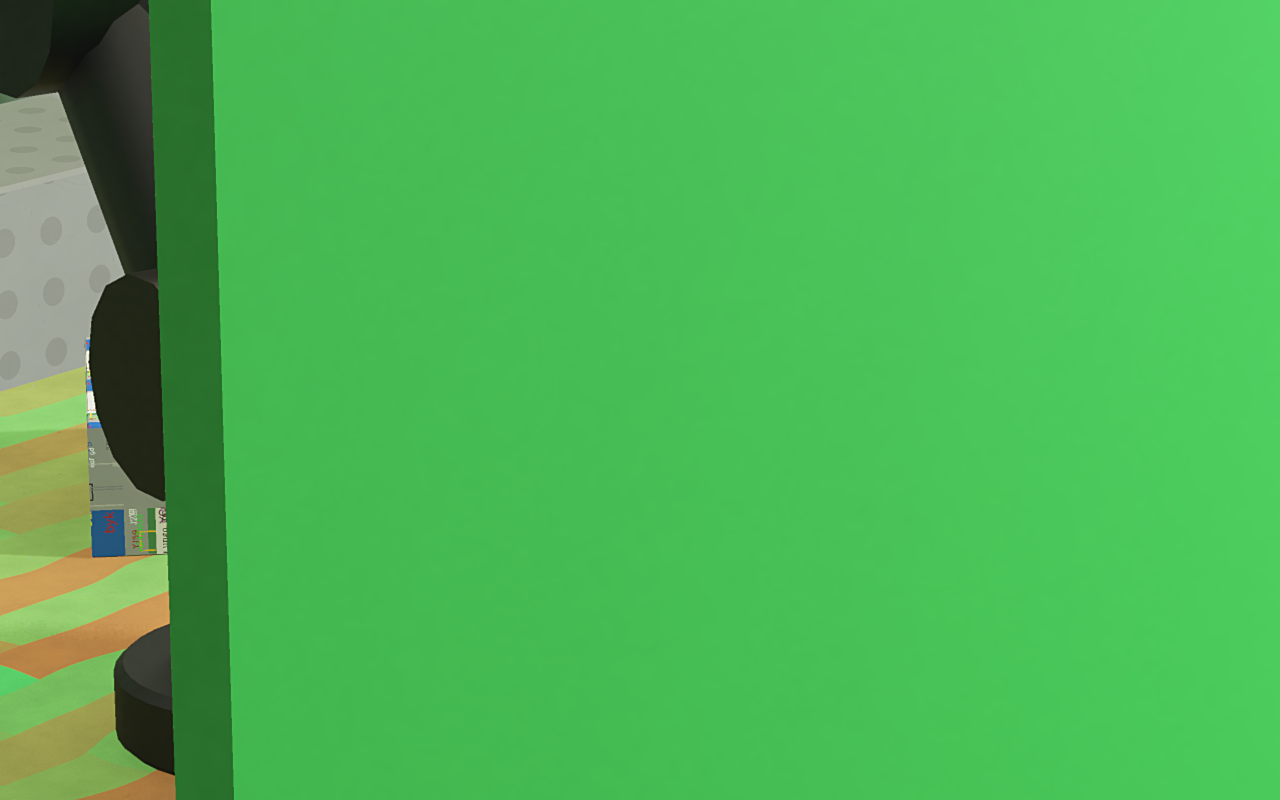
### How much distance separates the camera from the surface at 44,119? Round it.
~3.3 m

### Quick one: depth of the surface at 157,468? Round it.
~1.6 m

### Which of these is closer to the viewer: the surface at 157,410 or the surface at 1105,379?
The surface at 1105,379

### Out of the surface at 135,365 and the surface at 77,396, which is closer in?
The surface at 135,365

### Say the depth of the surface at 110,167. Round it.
~1.6 m

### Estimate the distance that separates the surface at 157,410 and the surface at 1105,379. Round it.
~0.5 m

